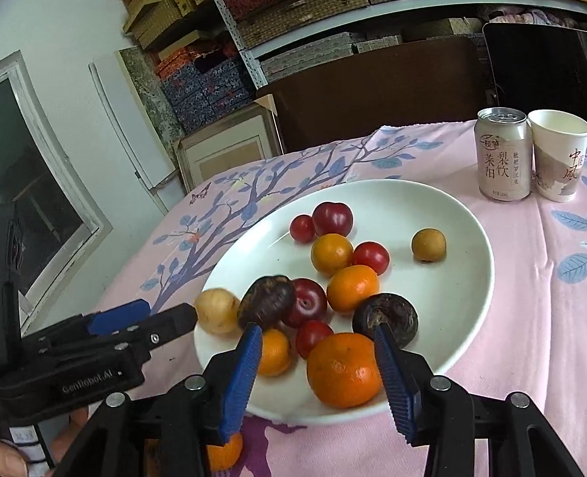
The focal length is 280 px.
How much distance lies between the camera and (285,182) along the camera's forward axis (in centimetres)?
47.5

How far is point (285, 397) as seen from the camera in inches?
6.67

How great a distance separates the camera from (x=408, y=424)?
0.203 ft

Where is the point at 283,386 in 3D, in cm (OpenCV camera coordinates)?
(-0.9, 10.5, 18.1)

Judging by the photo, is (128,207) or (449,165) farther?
(128,207)

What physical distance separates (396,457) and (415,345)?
7.7 cm

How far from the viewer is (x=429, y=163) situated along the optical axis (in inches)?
13.59

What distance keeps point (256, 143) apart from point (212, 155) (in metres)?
0.277

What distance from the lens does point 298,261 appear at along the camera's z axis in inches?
11.39

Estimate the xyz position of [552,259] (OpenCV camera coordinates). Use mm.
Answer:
(212, 13, 159)

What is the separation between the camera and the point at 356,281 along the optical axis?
19.3 cm

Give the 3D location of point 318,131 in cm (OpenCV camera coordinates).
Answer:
(9.6, -44.0, 110.1)

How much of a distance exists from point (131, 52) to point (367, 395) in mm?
1804

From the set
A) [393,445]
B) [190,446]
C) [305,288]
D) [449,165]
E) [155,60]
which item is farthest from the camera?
[155,60]

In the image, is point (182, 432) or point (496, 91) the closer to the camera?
point (182, 432)

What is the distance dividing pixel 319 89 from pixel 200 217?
2.540ft

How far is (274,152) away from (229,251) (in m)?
0.937

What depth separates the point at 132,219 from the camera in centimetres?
128.2

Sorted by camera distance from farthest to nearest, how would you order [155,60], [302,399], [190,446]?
[155,60]
[302,399]
[190,446]

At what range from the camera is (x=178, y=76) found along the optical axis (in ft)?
4.145

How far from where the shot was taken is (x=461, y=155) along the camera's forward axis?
32.8cm

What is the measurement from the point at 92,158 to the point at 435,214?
4.758 feet
